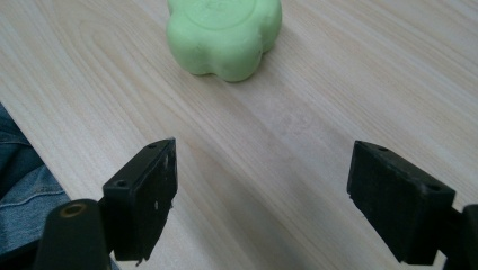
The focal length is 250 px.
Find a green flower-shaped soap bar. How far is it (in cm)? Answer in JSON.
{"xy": [223, 30], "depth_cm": 12.1}
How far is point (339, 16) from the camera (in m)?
0.165
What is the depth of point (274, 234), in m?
0.128
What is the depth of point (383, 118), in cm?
14.4
